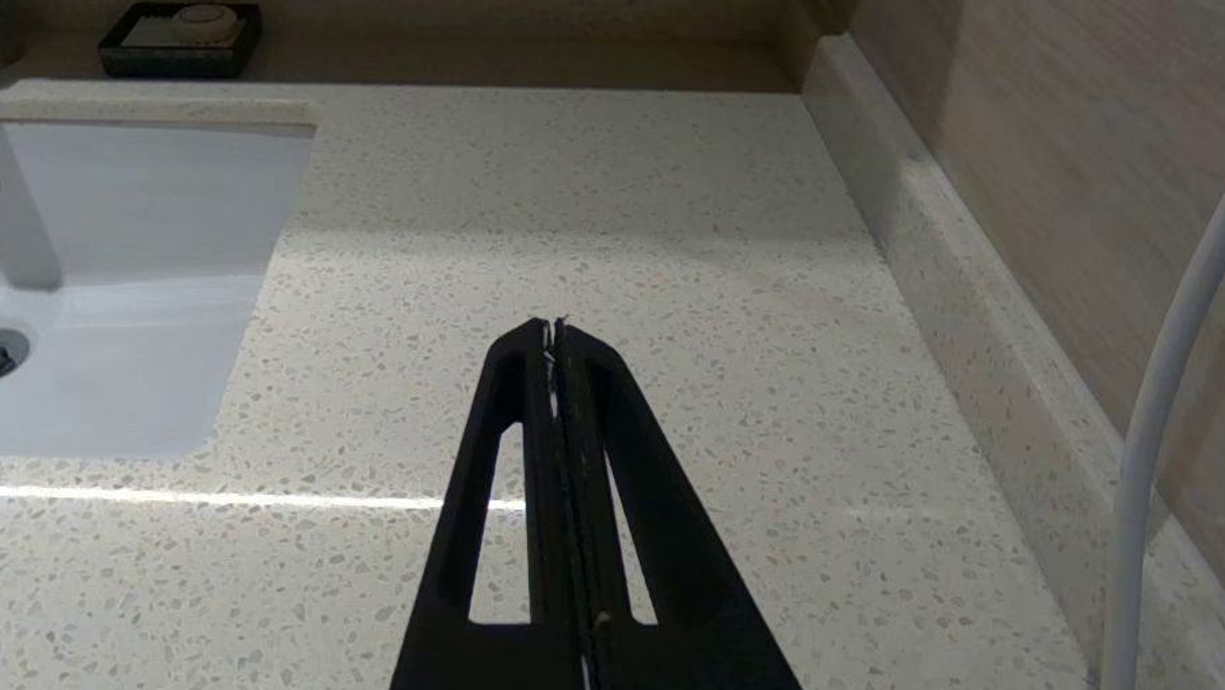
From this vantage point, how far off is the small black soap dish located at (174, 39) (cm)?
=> 56.0 cm
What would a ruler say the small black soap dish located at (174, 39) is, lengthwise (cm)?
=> 9.9 cm
